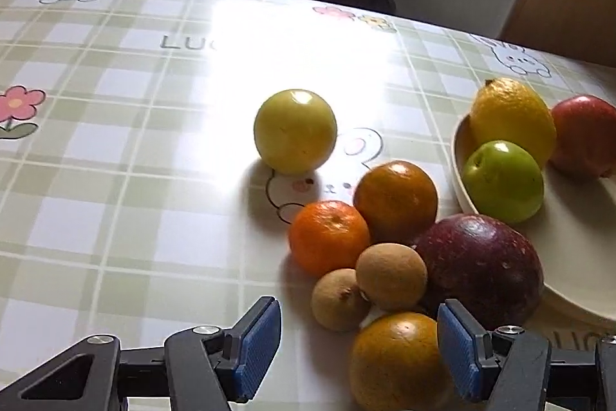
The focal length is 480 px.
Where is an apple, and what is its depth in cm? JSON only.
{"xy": [503, 182], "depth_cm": 25.1}
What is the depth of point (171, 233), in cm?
21.6
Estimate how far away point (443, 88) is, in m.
0.384
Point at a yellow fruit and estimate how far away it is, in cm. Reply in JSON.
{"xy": [507, 109], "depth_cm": 27.8}
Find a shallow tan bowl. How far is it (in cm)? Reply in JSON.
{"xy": [611, 243], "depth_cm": 29.1}
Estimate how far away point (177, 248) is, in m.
0.212
